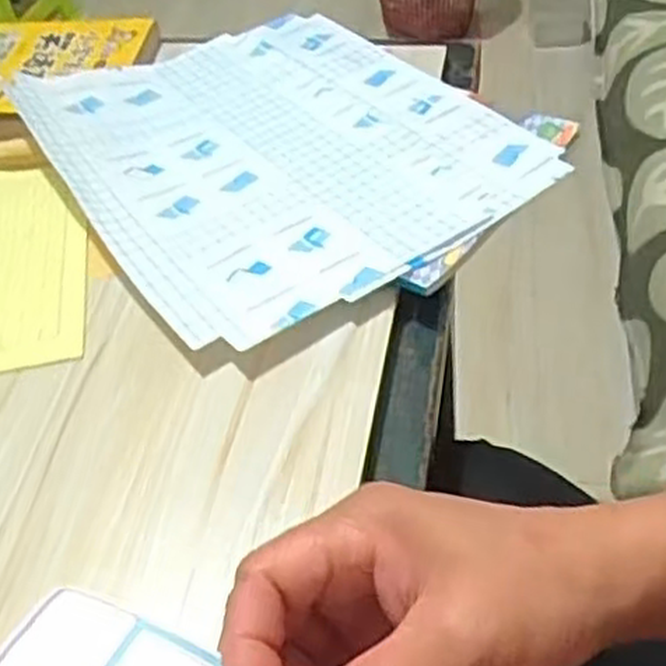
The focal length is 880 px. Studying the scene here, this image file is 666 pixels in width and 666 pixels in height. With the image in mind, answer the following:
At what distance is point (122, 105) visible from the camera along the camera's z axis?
62.1cm

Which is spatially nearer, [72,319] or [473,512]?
[473,512]

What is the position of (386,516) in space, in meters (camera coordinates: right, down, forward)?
(0.016, 0.053, 0.255)

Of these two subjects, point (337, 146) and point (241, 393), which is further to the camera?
point (337, 146)

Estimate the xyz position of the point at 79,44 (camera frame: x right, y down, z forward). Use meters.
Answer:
(-0.198, -0.225, 0.690)

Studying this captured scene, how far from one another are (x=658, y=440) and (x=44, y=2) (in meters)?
1.789

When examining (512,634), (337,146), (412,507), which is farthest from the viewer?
(337,146)

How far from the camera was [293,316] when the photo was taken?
1.520ft

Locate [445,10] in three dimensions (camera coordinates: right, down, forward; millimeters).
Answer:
(231, -662, 1812)

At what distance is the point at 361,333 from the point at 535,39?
4.968 feet

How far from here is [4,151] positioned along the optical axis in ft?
1.945

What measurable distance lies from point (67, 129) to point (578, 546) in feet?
1.467

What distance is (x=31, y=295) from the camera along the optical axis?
20.04 inches

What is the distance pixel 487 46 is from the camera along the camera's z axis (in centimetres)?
179.8

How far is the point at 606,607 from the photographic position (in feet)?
0.823

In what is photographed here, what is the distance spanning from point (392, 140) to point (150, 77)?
0.671 ft

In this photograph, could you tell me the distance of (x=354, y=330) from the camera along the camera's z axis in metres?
0.469

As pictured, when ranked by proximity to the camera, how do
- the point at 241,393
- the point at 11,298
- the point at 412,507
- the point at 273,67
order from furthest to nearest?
the point at 273,67, the point at 11,298, the point at 241,393, the point at 412,507

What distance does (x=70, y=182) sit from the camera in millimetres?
540

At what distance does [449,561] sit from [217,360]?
23.4 cm

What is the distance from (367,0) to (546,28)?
2.055 ft

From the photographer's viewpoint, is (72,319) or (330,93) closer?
(72,319)

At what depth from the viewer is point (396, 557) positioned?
25.0cm
